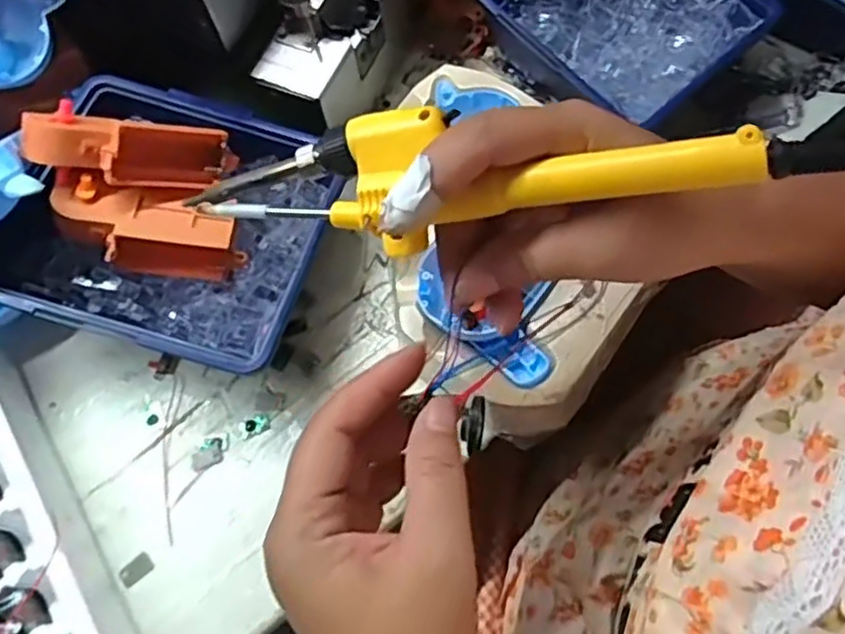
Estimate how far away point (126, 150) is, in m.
0.366
